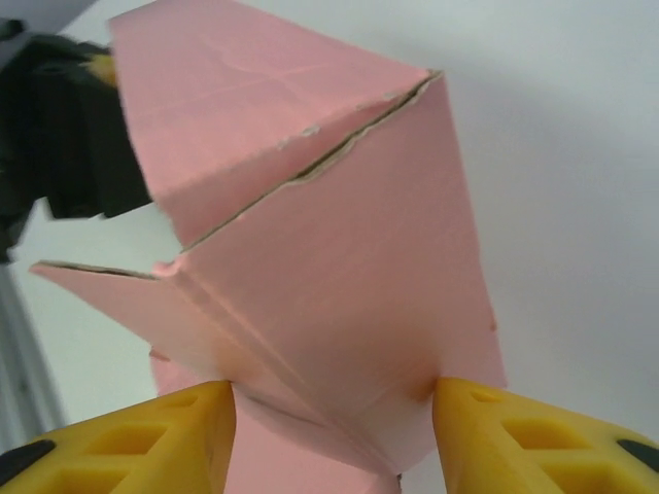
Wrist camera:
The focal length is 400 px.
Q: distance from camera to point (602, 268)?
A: 235 millimeters.
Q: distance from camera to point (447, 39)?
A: 323 millimeters.
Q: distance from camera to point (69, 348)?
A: 322 millimeters.
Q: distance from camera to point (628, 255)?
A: 233 millimeters.
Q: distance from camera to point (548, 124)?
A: 275 millimeters.
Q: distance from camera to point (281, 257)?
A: 61 millimeters.
